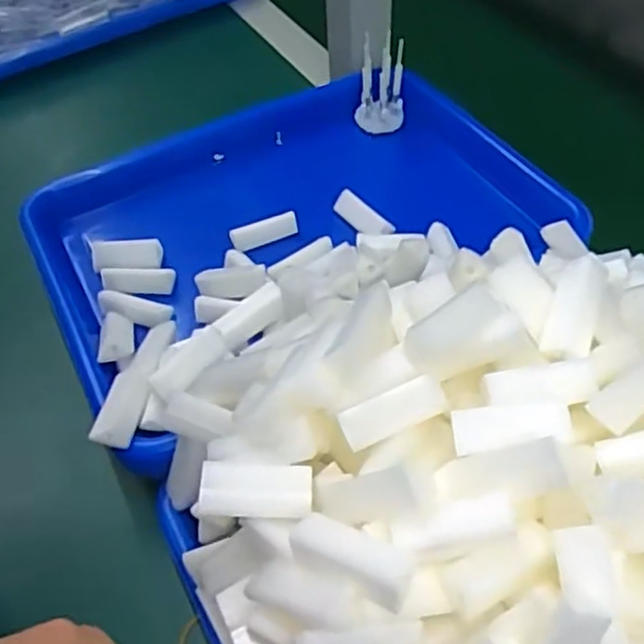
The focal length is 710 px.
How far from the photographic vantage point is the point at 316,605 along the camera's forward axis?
26.1 cm

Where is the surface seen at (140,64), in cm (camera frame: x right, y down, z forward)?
(-19.4, -27.5, 74.1)

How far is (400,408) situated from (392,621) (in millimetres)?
80

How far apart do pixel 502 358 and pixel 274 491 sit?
0.365 ft

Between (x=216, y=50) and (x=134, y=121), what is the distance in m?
0.116

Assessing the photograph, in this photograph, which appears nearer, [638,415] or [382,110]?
[638,415]

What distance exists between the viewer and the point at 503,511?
10.42 inches

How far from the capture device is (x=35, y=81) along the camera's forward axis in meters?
0.718

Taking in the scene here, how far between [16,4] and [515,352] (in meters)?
0.684

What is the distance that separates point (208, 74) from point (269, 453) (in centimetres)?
53.9

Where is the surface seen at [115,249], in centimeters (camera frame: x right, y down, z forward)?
(-14.2, -5.0, 48.5)

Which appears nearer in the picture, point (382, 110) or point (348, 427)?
point (348, 427)

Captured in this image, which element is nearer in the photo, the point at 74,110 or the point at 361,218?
the point at 361,218

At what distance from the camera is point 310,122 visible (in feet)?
1.905

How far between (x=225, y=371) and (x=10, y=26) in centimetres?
55.9

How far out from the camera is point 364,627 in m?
0.266

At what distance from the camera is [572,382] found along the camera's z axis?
295 mm

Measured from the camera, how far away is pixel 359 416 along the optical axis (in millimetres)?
301

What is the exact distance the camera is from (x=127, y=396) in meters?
0.381

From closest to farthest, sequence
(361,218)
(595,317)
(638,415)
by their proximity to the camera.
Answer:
(638,415), (595,317), (361,218)

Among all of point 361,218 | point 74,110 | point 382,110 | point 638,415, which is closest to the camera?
point 638,415

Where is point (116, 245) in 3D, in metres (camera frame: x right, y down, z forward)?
(-0.141, -0.053, 0.484)

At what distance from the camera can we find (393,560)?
0.852 feet
